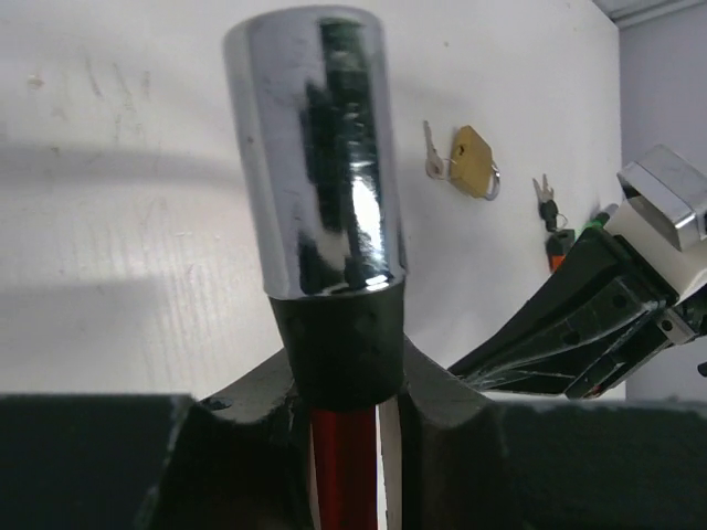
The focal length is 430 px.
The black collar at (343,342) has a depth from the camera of 7.2 cm.
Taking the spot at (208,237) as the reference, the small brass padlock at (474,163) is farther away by 14.9 cm.
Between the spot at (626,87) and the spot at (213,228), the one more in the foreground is the spot at (213,228).
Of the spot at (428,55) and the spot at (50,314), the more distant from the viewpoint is the spot at (428,55).
